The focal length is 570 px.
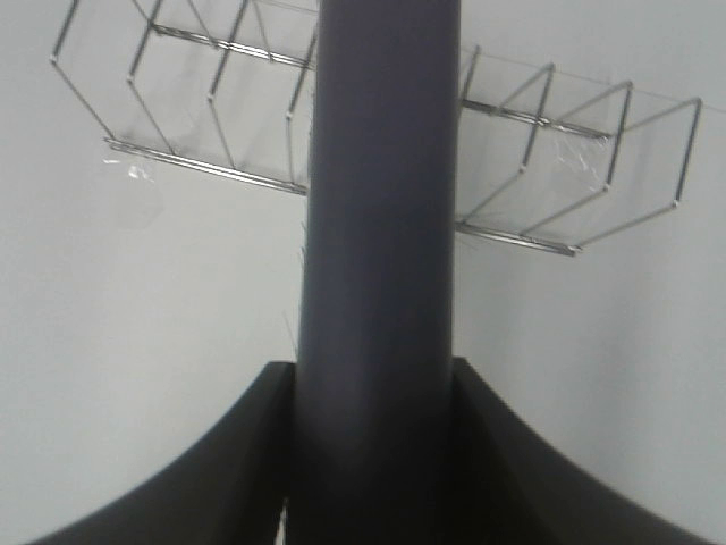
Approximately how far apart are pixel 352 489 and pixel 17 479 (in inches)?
12.42

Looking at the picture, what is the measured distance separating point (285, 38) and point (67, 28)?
133 mm

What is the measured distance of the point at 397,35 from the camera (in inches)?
4.17

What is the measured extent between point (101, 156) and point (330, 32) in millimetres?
284

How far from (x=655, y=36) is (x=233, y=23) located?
0.917 feet

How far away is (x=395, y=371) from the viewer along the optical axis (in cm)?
9.7

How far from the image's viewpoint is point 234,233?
0.350 metres

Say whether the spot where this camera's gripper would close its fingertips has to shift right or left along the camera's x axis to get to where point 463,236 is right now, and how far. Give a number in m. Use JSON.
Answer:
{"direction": "right", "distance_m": 0.063}

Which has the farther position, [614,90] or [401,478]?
[614,90]

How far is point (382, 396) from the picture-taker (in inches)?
3.77

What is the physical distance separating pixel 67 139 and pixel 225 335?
0.501 ft

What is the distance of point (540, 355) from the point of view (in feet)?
1.167

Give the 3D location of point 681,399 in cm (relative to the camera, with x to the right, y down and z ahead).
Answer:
(19.9, 9.2, 35.9)

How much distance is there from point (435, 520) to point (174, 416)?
0.274 meters

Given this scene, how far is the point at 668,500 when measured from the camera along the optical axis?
0.352 meters

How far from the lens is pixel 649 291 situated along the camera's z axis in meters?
0.366

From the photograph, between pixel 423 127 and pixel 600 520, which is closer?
pixel 600 520

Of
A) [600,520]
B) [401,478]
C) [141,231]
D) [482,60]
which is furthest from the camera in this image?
[482,60]

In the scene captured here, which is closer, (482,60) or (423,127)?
(423,127)

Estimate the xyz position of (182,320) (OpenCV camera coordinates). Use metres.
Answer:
(-0.109, 0.041, 0.341)

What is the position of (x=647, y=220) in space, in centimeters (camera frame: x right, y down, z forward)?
(18.4, -2.0, 37.1)

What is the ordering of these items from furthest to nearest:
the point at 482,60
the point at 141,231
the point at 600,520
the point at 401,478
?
1. the point at 482,60
2. the point at 141,231
3. the point at 401,478
4. the point at 600,520

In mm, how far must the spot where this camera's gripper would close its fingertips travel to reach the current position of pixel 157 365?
252

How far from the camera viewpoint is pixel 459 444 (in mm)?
98

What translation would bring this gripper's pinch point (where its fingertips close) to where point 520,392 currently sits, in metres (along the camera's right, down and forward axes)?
(0.096, 0.055, 0.232)

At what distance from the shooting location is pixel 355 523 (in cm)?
9.3

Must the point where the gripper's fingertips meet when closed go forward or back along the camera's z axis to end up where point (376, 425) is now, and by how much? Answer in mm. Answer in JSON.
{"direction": "back", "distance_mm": 25}
